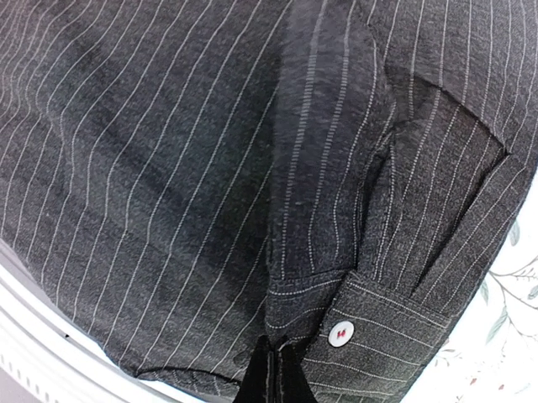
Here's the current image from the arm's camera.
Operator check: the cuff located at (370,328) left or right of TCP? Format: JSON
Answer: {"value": "right"}
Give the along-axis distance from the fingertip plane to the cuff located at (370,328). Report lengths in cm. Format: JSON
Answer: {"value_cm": 0.8}
